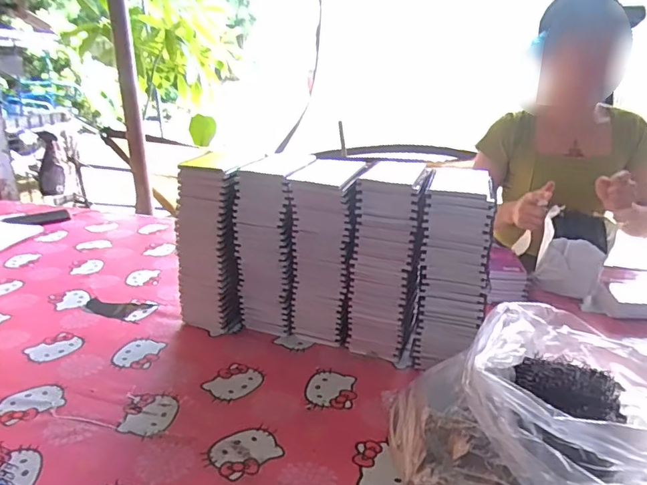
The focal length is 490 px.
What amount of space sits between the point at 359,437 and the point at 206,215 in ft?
1.356

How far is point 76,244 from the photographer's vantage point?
4.056 feet

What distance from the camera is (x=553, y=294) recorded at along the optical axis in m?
1.000

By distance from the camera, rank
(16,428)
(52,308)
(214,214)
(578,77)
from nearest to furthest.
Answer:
(16,428) < (214,214) < (52,308) < (578,77)

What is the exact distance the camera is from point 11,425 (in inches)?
25.70

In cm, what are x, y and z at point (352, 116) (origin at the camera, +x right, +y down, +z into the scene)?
(10.5, -45.6, 178.4)

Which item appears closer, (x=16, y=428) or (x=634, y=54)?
(x=16, y=428)

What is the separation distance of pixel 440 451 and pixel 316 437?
19.0 cm

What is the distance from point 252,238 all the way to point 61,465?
401 mm

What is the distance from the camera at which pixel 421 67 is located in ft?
5.904

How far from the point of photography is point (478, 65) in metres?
1.778

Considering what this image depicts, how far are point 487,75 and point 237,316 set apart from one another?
1.391 metres

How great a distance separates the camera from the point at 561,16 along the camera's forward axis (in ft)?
3.821

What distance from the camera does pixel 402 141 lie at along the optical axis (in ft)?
6.088

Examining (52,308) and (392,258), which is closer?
(392,258)

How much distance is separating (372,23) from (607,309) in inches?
49.77

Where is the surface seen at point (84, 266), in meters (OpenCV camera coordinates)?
(-0.530, 0.053, 1.094)

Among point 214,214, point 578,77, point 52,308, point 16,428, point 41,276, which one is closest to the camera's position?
point 16,428

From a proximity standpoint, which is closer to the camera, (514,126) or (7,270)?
(7,270)

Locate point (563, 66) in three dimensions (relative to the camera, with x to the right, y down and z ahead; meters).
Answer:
(0.582, -0.427, 1.197)

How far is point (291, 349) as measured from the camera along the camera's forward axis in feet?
2.672

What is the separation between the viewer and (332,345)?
82.4 cm

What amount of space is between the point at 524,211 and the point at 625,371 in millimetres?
549
